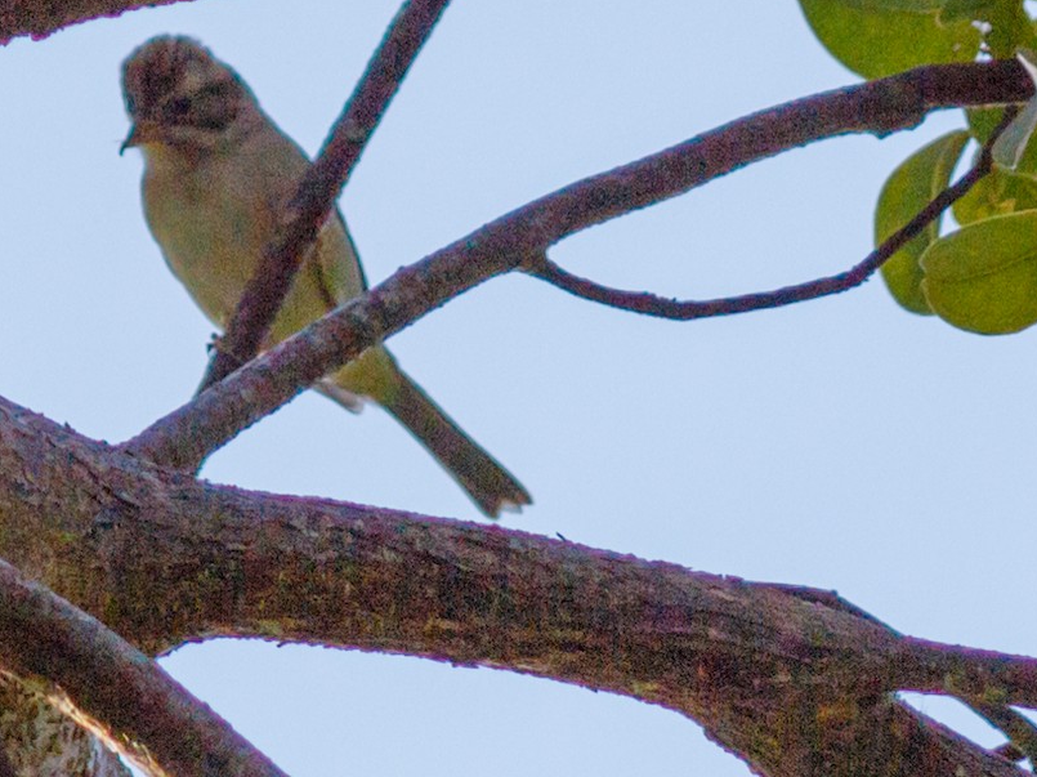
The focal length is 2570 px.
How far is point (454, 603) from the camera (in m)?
0.499
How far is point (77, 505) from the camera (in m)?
0.495
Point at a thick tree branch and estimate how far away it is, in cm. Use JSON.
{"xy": [549, 228], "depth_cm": 57.9}
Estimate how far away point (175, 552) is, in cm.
49.6
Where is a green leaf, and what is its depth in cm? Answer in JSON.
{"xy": [907, 208], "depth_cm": 59.2}
